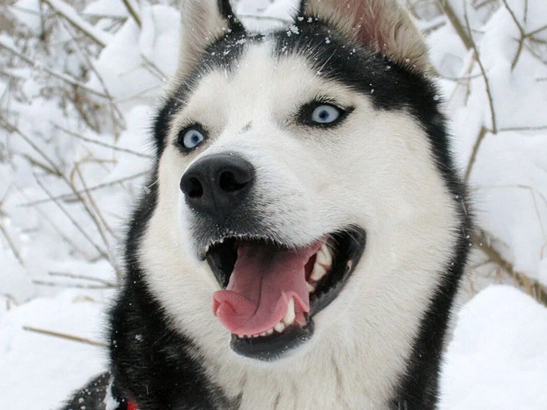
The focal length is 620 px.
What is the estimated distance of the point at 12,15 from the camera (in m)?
7.55

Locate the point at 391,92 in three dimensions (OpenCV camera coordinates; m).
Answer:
(0.34, -0.33, 1.79)

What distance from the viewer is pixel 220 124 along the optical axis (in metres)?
1.72

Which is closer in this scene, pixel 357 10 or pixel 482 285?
pixel 357 10

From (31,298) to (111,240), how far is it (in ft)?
2.61

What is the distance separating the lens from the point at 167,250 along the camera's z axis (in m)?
1.69

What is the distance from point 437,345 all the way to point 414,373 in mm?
127

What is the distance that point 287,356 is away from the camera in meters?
1.37

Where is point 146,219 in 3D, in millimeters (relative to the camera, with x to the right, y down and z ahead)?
(-371, 43, 1844)

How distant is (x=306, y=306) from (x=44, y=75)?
18.2ft

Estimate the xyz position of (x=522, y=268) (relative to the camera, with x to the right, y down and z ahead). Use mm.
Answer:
(1408, 357, 3495)

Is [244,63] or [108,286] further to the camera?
[108,286]

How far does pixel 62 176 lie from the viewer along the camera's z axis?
4415 millimetres

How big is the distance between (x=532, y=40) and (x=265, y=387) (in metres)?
3.71

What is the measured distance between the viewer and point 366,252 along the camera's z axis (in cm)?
156

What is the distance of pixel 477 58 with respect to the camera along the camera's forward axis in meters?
3.26

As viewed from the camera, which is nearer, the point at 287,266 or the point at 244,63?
the point at 287,266

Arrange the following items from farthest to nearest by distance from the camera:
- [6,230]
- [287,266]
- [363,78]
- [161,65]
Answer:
[6,230], [161,65], [363,78], [287,266]

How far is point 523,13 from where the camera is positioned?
3.47 meters

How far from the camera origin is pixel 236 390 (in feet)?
5.11

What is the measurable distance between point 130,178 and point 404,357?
3126 millimetres

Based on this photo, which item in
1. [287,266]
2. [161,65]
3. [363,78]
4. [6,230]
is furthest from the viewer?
[6,230]

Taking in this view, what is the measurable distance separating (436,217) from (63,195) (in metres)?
3.35
